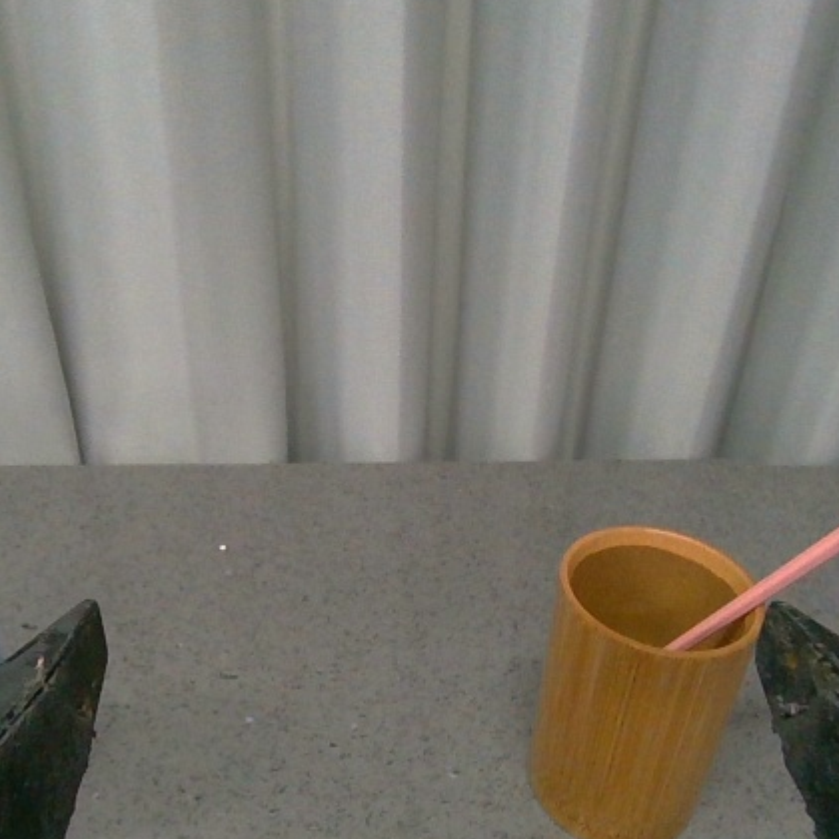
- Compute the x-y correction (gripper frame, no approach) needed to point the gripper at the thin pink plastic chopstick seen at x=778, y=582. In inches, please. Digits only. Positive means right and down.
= 6.4, 5.4
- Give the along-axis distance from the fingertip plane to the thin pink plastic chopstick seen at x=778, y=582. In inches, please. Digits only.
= 6.7
